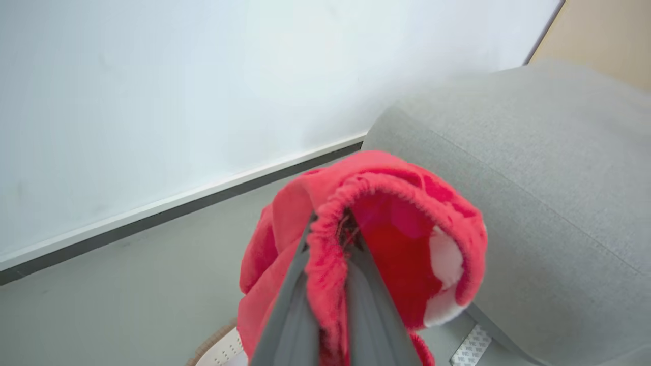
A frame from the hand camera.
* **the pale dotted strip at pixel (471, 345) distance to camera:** 50.4 cm
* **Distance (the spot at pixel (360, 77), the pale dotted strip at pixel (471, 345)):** 71.0 cm
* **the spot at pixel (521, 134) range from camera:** 40.8 cm
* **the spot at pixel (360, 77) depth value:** 69.6 cm
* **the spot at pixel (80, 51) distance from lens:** 33.5 cm
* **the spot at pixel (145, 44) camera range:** 37.7 cm
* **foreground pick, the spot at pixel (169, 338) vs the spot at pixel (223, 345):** the spot at pixel (223, 345)
